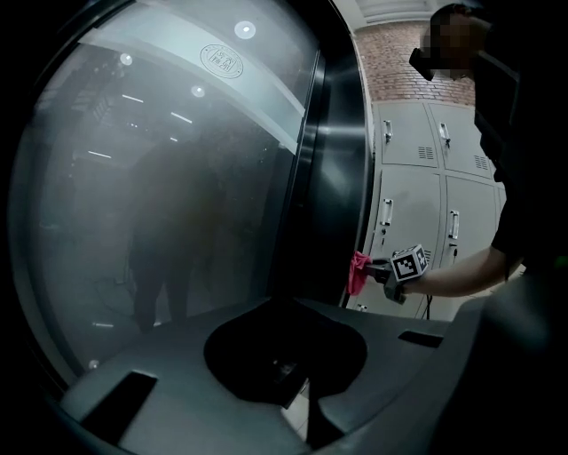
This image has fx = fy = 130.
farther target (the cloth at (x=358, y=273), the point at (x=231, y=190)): cloth at (x=358, y=273)
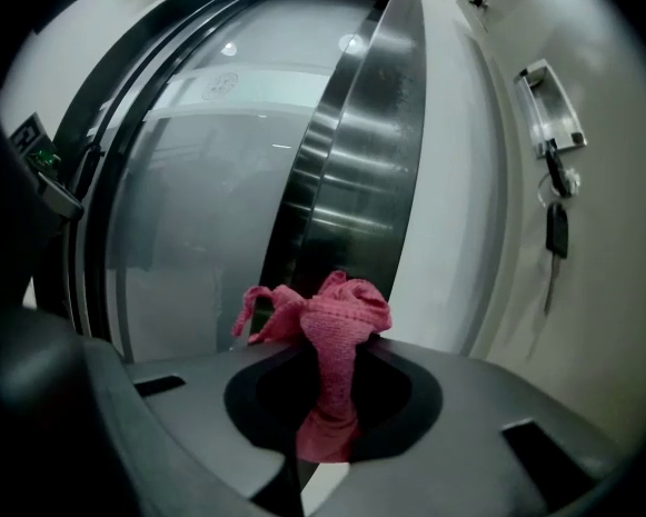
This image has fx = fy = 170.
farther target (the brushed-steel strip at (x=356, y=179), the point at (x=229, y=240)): point at (x=229, y=240)
